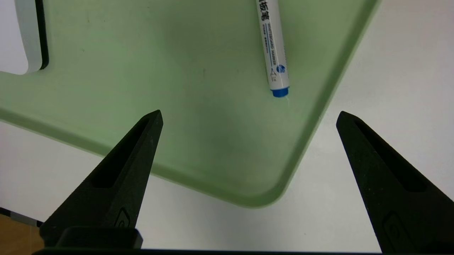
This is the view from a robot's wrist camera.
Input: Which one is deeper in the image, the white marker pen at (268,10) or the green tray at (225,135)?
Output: The green tray.
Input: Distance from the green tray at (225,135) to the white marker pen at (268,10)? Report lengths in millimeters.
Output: ~114 mm.
